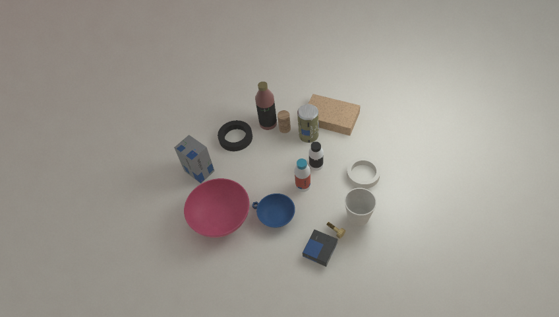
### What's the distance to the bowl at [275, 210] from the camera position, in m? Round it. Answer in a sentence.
The depth is 1.3 meters.

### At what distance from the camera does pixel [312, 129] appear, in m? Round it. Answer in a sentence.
That's 1.4 meters.

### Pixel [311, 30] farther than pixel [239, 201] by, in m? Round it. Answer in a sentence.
Depth difference is 0.5 meters.

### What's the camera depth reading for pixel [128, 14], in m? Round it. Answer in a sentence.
The camera is 2.0 meters from pixel [128, 14].

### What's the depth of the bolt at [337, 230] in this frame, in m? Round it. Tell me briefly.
About 1.3 meters.

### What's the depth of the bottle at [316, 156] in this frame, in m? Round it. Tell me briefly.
Close to 1.3 meters.

